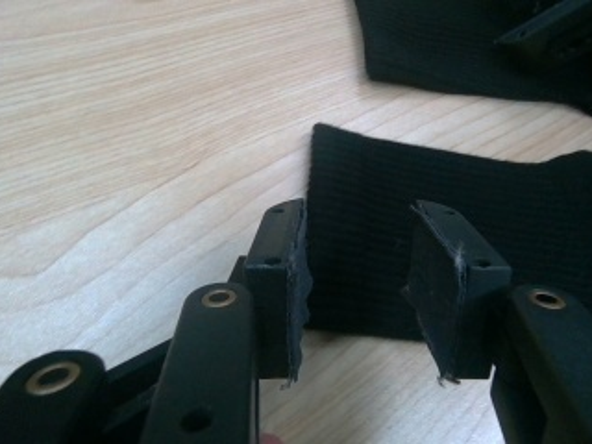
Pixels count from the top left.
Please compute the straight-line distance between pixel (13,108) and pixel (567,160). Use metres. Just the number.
0.208

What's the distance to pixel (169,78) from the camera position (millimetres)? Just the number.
159

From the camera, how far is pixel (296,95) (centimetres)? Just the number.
16.2

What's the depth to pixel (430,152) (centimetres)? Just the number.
14.9

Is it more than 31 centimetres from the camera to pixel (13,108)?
no

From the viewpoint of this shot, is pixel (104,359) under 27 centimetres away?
yes

